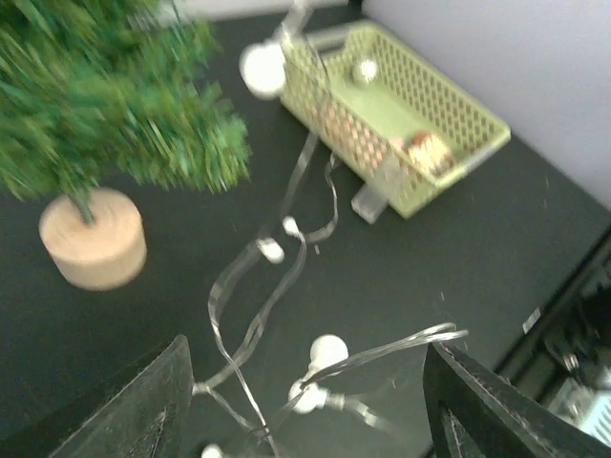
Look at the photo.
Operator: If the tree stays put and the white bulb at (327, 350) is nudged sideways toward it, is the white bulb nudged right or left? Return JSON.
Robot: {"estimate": "left"}
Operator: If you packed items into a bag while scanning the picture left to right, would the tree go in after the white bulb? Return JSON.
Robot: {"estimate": "no"}
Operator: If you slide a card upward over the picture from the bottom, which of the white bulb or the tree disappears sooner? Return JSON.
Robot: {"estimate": "the white bulb"}
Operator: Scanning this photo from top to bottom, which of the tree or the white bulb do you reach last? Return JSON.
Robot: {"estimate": "the white bulb"}
